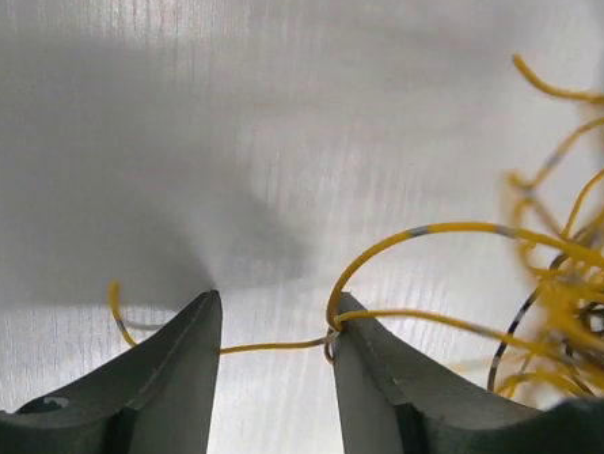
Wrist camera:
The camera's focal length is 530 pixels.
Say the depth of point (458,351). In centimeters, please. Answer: 21 cm
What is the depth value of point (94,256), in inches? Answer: 5 in
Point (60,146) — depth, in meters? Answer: 0.12 m
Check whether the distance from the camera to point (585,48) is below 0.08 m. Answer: no
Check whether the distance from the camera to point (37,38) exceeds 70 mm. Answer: yes
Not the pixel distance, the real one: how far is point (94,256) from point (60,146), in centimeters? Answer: 3 cm
